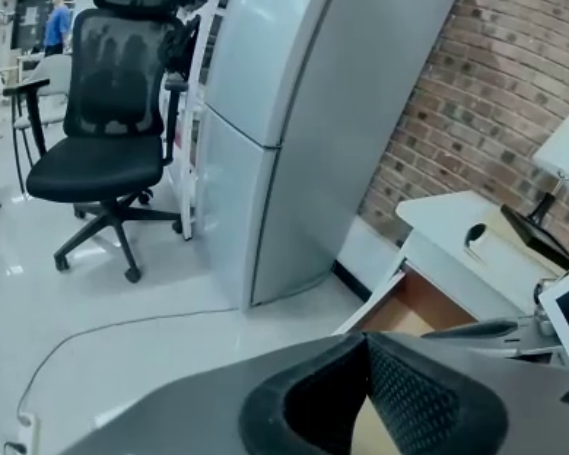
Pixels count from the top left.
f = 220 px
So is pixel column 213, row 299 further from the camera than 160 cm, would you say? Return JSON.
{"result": false}
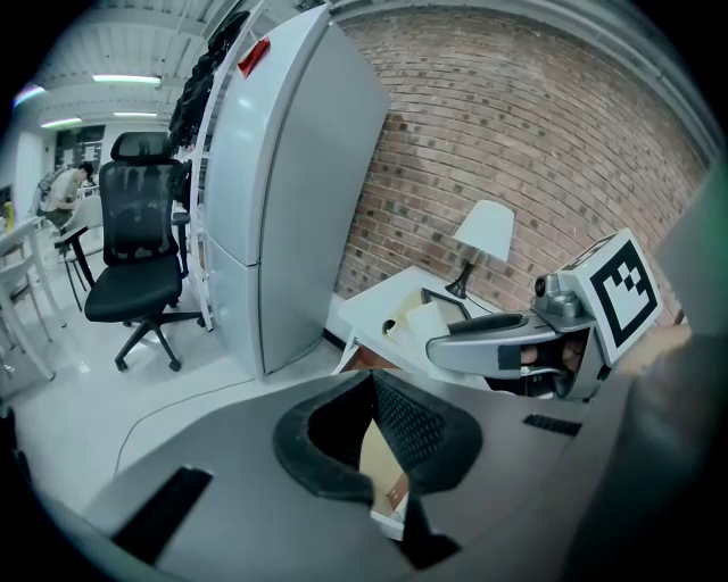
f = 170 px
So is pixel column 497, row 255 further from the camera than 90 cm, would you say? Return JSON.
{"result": false}
